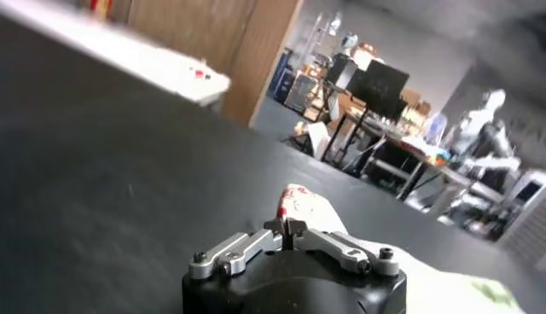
In this image, the depth of the surface at (x=236, y=115) is roughly 3.7 feet.
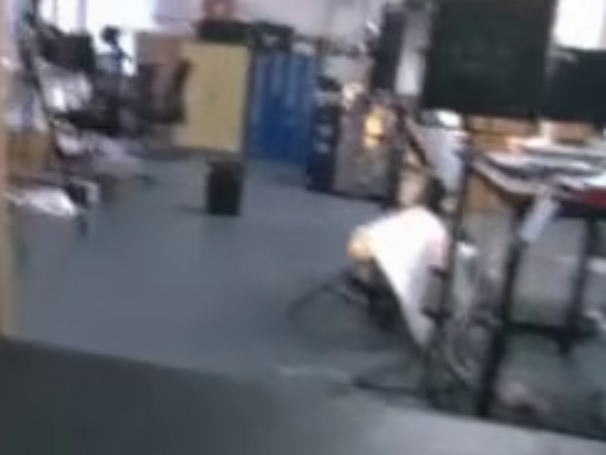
In this image, the depth of the surface at (x=436, y=441) is roughly 1.9 feet.
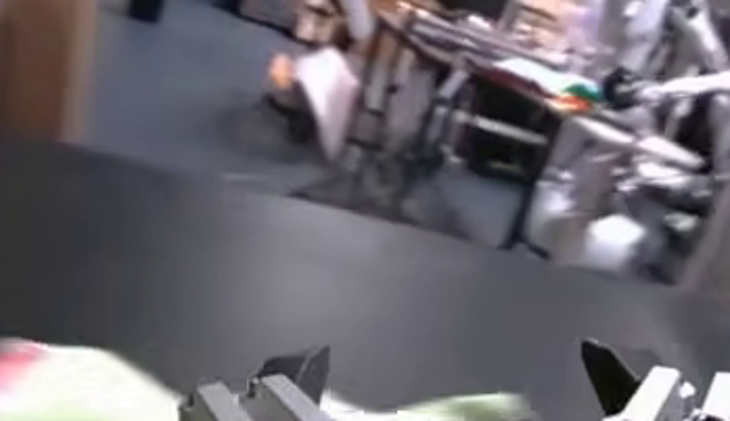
In this image, the depth of the surface at (x=155, y=342) is roughly 1.3 feet.
